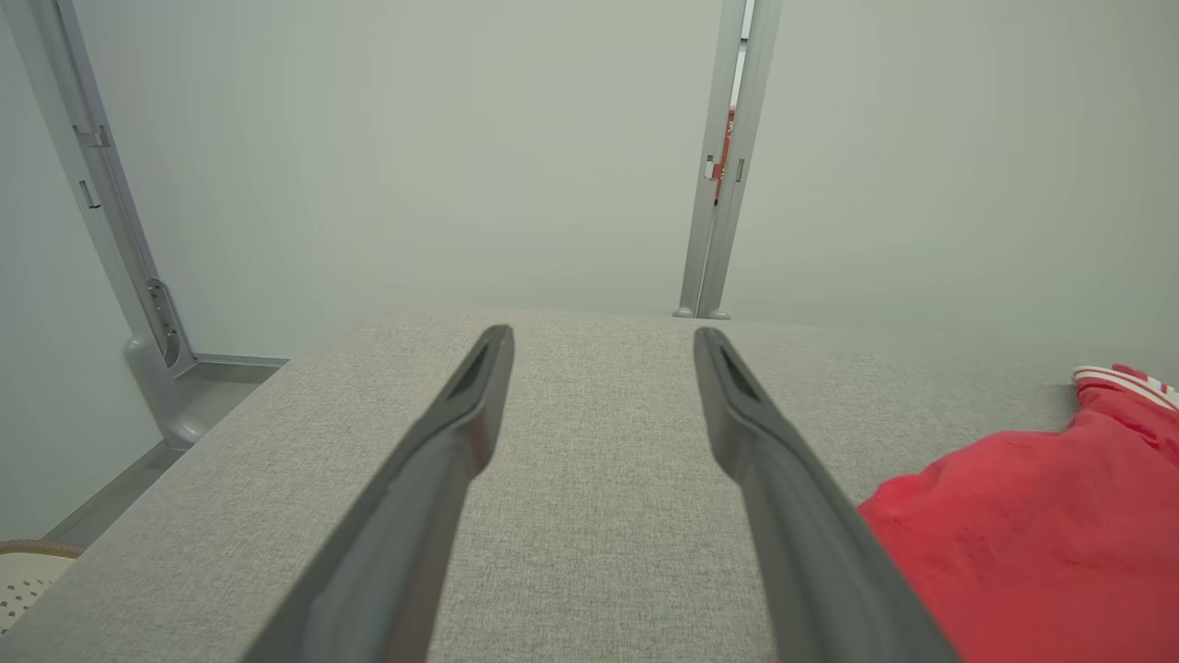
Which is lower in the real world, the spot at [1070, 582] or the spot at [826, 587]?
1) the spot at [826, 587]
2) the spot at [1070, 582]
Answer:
2
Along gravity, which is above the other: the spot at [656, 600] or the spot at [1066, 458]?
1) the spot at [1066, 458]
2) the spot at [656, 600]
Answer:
1
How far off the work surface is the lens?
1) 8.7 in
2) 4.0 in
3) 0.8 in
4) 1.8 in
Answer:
1
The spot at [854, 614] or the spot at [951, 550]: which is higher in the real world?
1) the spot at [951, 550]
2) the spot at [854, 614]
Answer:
2
